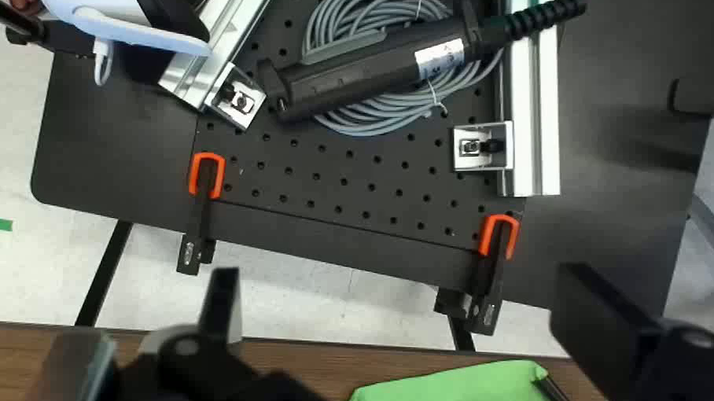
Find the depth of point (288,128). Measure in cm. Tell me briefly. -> I'd say 53.3 centimeters.
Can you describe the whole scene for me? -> A black table with a perforated panel on top is seen from above, holding a coiled grey cable, a black handheld device and silver metal rails with brackets. Two black clamps with orange ends grip the table's near edge, and a white object with a cable sits at the upper left. Below is a pale floor, with a brown wooden surface, a green cloth-like item and dark, blurry gripper parts along the bottom of the picture.
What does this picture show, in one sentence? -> It shows a dark workbench from above, with a perforated panel, metal rails, a coiled grey cable, a black handheld device and two orange-tipped clamps, with parts of a gripper in the foreground.
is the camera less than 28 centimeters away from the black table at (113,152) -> No.
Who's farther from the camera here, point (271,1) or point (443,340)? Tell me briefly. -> The more distant is point (443,340).
